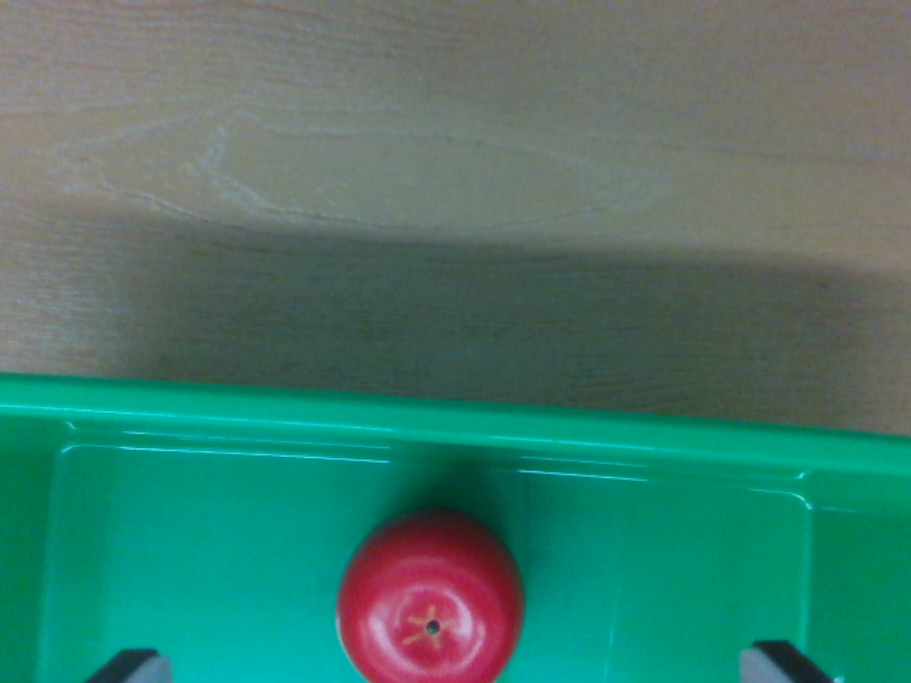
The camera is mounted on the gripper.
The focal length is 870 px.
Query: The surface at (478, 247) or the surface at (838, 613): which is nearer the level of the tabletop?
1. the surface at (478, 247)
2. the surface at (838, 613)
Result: 1
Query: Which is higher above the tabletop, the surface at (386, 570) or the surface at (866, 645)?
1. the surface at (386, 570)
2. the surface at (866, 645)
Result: 1
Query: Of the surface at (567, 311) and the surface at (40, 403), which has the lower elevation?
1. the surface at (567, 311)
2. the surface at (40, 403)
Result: 1
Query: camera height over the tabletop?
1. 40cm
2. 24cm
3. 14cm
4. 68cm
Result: 1
